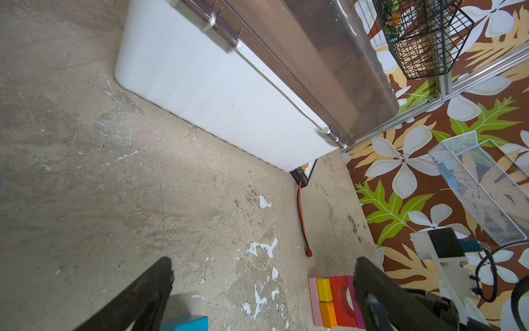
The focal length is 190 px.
1. Estimate the left/right move needed to align the gripper with the pink block at pixel column 313, row 287.
A) 83 millimeters left B) 83 millimeters right
B
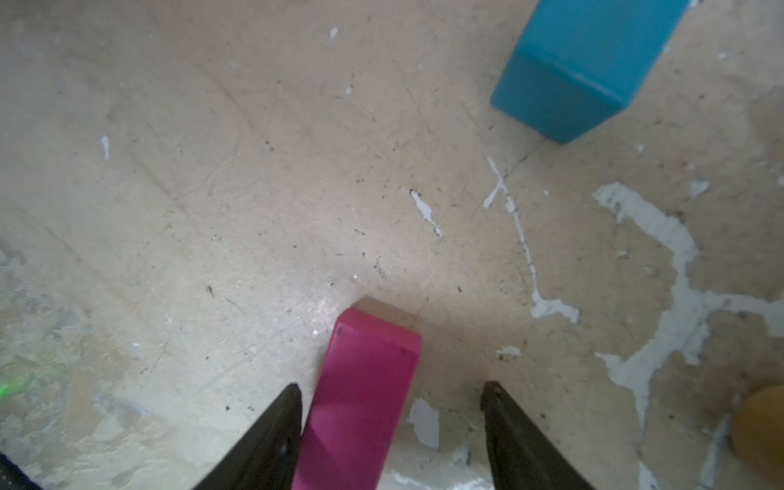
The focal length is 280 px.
2. Estimate the left/right move needed to align the gripper with the magenta block at pixel column 374, row 351.
4 millimeters left
